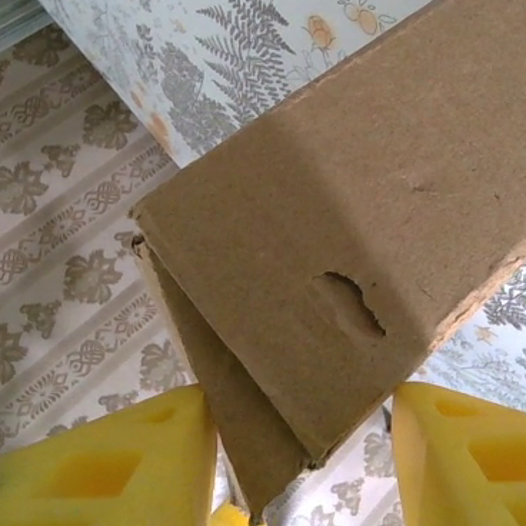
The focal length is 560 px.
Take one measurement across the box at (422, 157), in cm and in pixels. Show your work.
Real size ≈ 5.0 cm
Endpoints: (334, 68), (523, 261)
Apparent size = sqrt((523 - 334)^2 + (261 - 68)^2) = 270 px
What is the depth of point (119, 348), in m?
0.670
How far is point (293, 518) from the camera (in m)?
0.685
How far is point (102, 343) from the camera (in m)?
0.665
